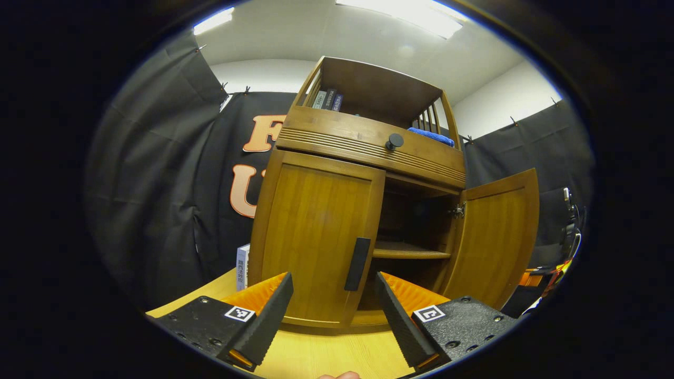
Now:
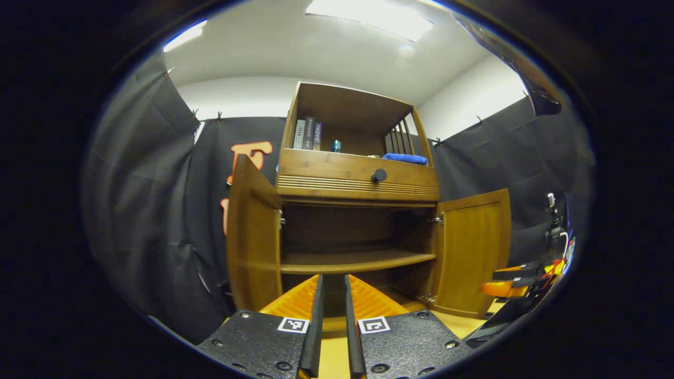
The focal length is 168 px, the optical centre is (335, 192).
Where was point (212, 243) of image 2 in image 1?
[216, 210]
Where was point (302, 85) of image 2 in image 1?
[326, 59]
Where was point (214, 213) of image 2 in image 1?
[224, 180]
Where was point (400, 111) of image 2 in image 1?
[429, 94]
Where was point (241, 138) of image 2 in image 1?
[265, 110]
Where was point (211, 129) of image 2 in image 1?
[237, 101]
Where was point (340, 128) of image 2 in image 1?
[363, 106]
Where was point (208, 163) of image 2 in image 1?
[229, 131]
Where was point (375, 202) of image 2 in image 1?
[387, 171]
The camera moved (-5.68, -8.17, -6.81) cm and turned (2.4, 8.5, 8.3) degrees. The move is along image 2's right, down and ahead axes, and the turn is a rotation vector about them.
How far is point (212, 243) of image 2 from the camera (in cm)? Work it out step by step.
In image 1: (216, 210)
Lens distortion: too large to triangulate
Depth by eye ≈ 75.1 cm
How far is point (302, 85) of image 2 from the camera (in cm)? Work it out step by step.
In image 1: (326, 59)
Lens distortion: too large to triangulate
Depth by eye ≈ 58.5 cm
